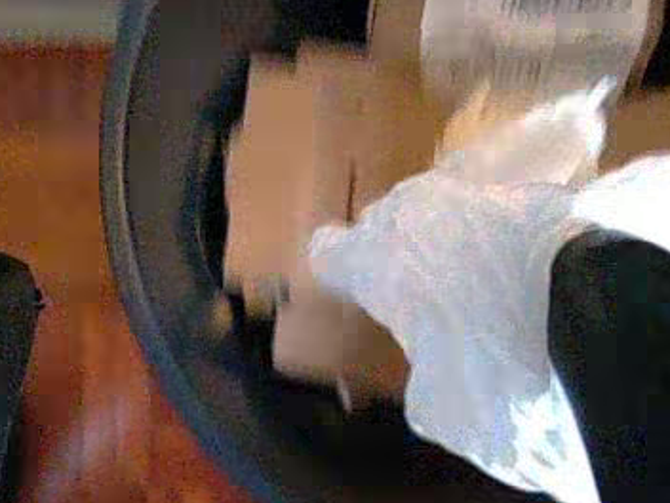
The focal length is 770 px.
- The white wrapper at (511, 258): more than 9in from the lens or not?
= No
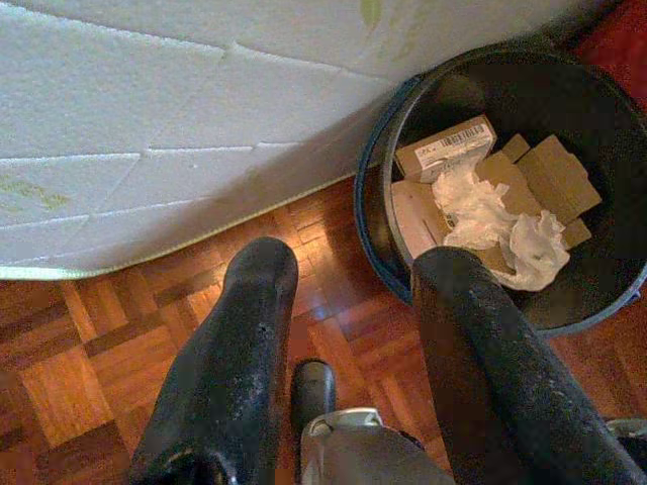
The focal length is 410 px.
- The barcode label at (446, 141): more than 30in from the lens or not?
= No
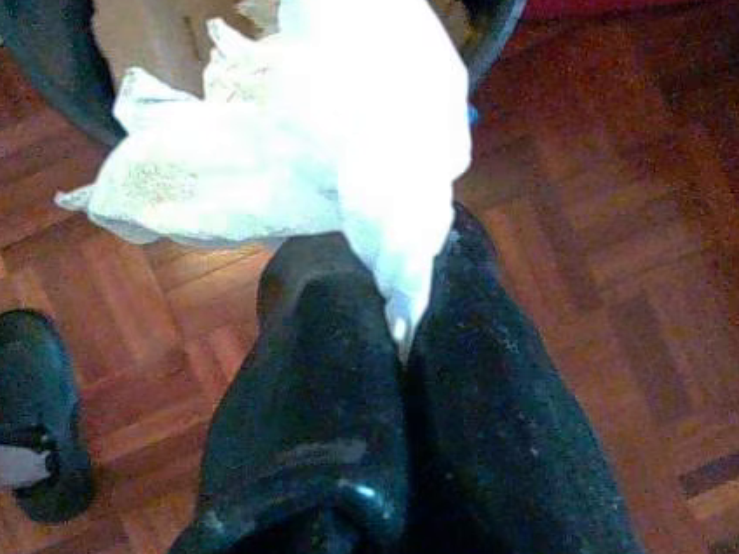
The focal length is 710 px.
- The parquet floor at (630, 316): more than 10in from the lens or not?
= Yes
